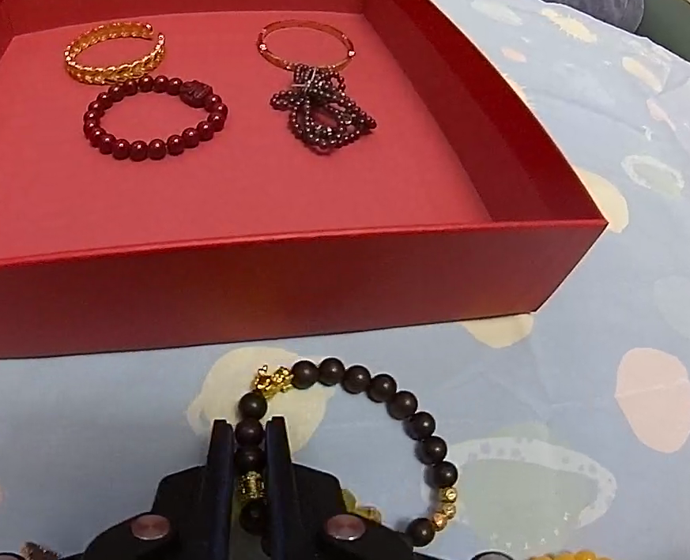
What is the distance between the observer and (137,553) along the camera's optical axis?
0.063m

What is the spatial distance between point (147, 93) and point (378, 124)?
111 millimetres

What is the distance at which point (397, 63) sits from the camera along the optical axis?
0.854 ft

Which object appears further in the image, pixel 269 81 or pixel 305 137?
pixel 269 81

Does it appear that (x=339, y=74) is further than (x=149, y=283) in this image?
Yes

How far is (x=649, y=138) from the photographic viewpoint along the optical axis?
0.957 feet

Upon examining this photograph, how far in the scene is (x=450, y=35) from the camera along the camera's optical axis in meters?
0.204

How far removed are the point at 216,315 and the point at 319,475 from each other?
5.3 centimetres

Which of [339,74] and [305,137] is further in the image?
[339,74]

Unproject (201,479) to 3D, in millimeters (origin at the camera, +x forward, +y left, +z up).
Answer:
(91, 28, -41)

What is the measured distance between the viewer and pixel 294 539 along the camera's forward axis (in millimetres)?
76

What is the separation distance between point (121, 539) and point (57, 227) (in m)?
0.129

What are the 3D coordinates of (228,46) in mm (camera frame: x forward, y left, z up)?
(245, 60, 132)

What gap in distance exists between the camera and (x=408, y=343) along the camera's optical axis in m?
0.155

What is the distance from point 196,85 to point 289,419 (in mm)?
158

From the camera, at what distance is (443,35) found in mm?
210

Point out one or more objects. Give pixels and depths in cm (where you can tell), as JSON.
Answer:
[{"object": "thin copper bangle", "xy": [305, 43]}, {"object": "dark bead bracelet", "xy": [394, 406]}, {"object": "red box", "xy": [200, 299], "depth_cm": 11.8}, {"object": "gold chain bangle", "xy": [115, 51]}, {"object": "red bead bracelet", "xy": [155, 118]}]

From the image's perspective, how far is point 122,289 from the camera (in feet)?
0.349
